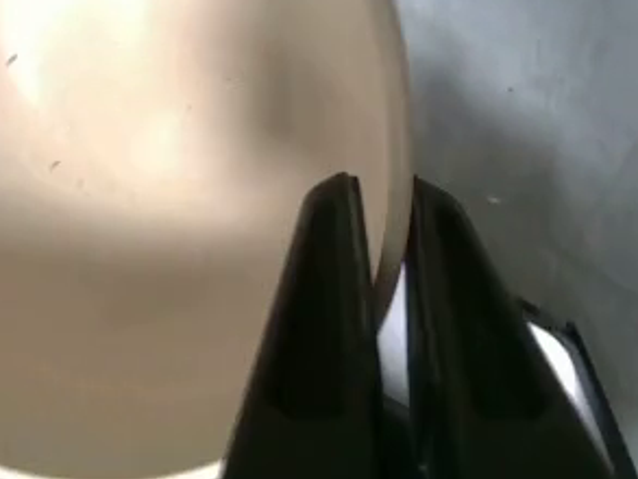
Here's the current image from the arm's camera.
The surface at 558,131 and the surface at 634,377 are 23.8 centimetres apart.
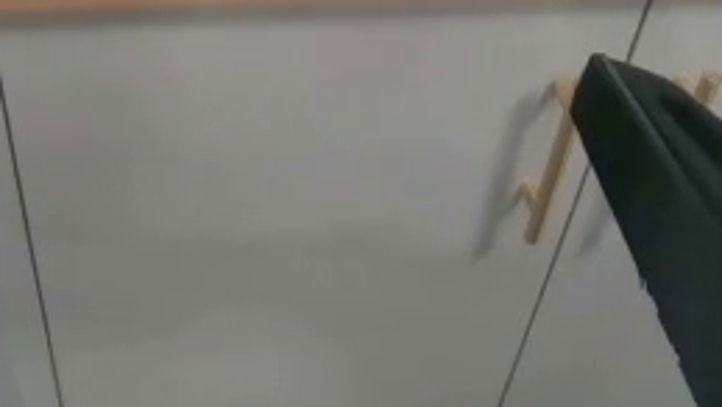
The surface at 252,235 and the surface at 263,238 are 0.9 centimetres apart.
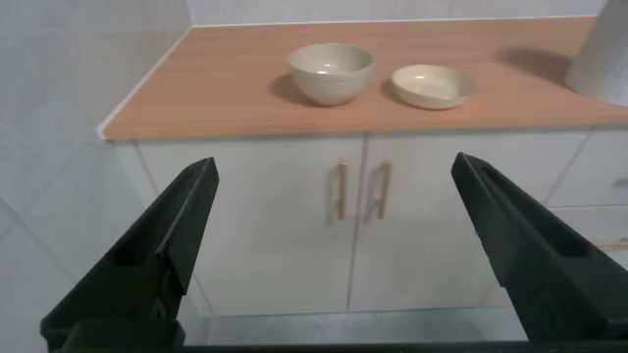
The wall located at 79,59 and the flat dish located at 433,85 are 55.7 centimetres apart.
